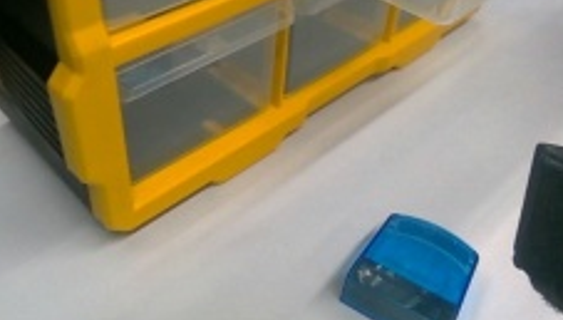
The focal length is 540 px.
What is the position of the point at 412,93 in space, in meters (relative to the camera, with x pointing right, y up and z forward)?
(0.098, 0.052, 0.424)

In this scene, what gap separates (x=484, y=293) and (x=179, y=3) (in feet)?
0.699

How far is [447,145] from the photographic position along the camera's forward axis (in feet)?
1.257

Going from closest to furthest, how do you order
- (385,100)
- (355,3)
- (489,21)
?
(355,3)
(385,100)
(489,21)

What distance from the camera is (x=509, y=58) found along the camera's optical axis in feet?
1.544

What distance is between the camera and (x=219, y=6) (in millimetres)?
258

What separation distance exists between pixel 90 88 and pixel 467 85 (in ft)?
1.029

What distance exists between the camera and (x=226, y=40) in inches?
10.61

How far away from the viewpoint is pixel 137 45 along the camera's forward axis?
0.754 ft

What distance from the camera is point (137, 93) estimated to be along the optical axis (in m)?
0.238

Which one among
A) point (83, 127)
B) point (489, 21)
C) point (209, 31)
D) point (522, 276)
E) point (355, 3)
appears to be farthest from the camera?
point (489, 21)

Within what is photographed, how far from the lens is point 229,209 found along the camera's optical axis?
322mm

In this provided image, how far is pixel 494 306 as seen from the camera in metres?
0.293

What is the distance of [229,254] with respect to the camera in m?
0.300

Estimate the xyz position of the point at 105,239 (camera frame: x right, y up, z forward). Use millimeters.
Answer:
(-100, -45, 298)

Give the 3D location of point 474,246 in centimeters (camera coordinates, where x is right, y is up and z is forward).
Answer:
(10.5, -4.7, 31.9)

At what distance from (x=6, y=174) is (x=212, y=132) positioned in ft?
0.445

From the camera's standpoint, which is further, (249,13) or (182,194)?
(182,194)

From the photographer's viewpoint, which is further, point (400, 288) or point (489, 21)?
point (489, 21)

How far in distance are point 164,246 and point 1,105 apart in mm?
147

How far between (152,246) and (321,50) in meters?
0.171

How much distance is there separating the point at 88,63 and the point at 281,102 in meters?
0.165

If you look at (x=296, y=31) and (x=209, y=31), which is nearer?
(x=209, y=31)
